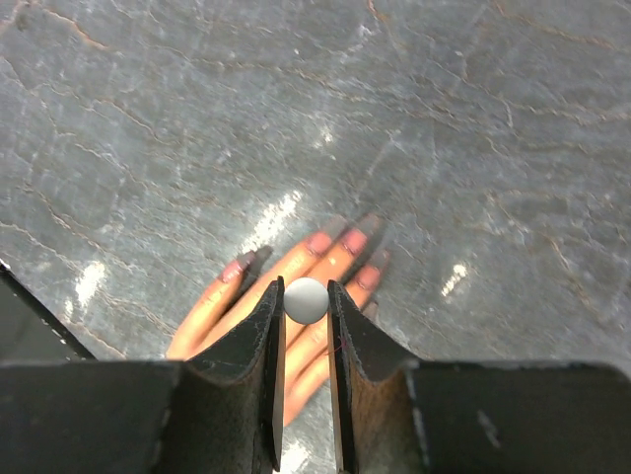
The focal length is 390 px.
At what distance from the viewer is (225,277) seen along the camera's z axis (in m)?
0.22

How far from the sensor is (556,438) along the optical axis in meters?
0.03

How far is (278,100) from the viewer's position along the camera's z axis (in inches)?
8.76

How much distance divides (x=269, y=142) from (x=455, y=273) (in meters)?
0.13

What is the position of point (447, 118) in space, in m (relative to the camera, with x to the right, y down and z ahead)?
(0.069, -0.062, 0.199)

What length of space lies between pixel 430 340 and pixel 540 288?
0.205ft

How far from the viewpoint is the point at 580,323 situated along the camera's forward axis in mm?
192

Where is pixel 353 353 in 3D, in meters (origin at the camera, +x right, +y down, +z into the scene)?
(0.009, 0.025, 0.082)

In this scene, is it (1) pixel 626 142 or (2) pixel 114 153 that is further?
(2) pixel 114 153

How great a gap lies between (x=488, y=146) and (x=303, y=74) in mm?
108

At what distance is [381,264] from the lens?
0.21 meters

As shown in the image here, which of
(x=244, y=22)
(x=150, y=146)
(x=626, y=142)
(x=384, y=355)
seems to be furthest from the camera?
(x=150, y=146)

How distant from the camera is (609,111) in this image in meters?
0.18

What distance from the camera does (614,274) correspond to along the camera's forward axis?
0.19 meters

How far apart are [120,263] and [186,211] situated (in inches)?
2.55

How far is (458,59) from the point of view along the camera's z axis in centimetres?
19.5
